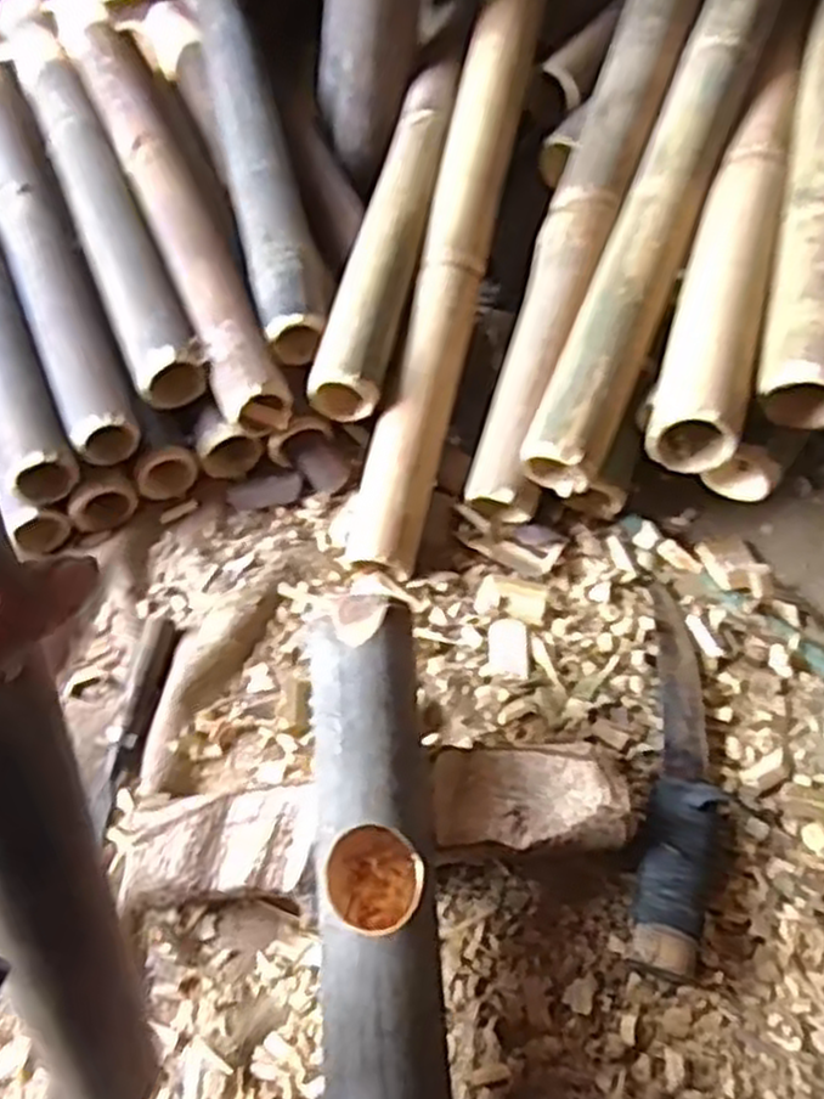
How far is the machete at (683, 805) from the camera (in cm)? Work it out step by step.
Edges: (675, 600), (658, 975)
True span: about 26.4 cm
Apparent span = sqrt((675 - 658)^2 + (975 - 600)^2) = 375 px
Focal length: about 950 px
Depth = focal length * true span / apparent span = 950 * 26.4 / 375 = 66.9 cm
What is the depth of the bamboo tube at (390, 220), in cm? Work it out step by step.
Edges: (438, 63), (334, 420)
True span: about 33.3 cm
Apparent span = sqrt((438 - 334)^2 + (420 - 63)^2) = 372 px
Depth = focal length * true span / apparent span = 950 * 33.3 / 372 = 85.0 cm
